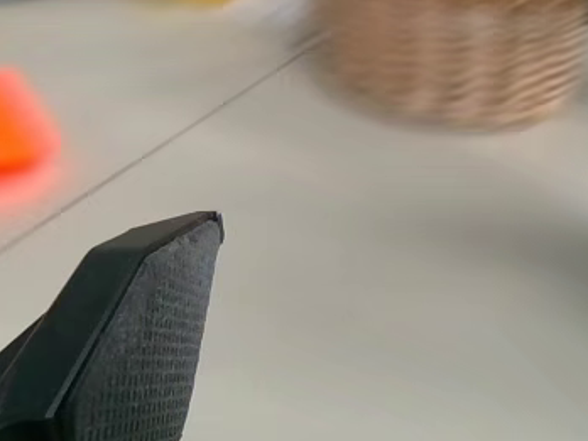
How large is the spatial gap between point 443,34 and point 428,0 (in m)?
0.022

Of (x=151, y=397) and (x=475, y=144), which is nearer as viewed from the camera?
(x=151, y=397)

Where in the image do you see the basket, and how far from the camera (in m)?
[453,34], 0.390 m

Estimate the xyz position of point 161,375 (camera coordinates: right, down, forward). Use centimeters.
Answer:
(-1.5, 1.8, 8.2)

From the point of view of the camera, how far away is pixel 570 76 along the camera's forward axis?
43.7 centimetres

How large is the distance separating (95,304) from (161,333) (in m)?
0.012

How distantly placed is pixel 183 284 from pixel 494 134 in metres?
0.370

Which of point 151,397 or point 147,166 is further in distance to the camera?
point 147,166

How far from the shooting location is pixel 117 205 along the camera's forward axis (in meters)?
0.357

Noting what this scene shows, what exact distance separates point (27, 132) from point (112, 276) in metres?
0.349

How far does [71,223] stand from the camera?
345 mm

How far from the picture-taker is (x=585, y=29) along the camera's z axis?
42.1 cm

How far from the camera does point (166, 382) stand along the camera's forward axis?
84 millimetres

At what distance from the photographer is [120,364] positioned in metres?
0.072

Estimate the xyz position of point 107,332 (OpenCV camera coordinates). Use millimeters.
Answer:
(-18, 11, 69)

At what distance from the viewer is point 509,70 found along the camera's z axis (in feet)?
1.317

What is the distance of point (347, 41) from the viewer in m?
0.435
